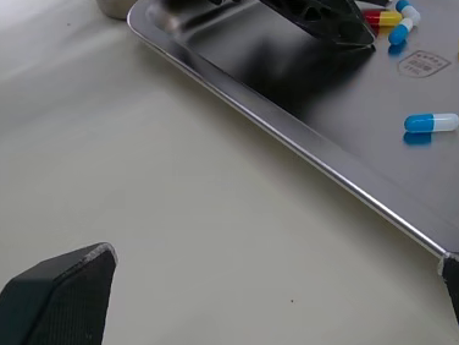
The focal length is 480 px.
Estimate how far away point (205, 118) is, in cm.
24.2
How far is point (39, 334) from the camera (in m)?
0.065
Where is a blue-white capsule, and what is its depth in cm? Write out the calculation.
Position in the image: (418, 124)
Edges: (404, 123), (458, 123)
Apparent span = 458 - 404 = 54 px
Physical span ≈ 2.2 cm
Depth = focal length × physical span / apparent span = 480 × 2.2 / 54 = 19.6 cm
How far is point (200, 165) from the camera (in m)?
0.218
